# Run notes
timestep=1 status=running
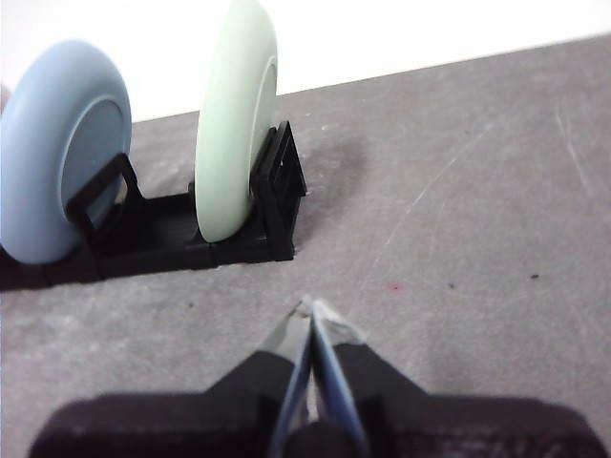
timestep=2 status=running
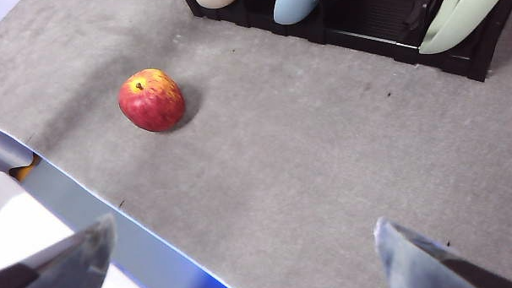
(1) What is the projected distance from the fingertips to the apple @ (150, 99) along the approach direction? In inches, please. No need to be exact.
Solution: 13 inches
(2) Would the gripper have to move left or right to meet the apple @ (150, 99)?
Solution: left
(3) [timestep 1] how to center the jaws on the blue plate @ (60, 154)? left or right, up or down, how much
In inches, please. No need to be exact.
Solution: left by 7 inches / up by 0 inches
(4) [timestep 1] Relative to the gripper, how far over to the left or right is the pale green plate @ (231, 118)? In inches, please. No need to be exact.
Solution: left by 2 inches
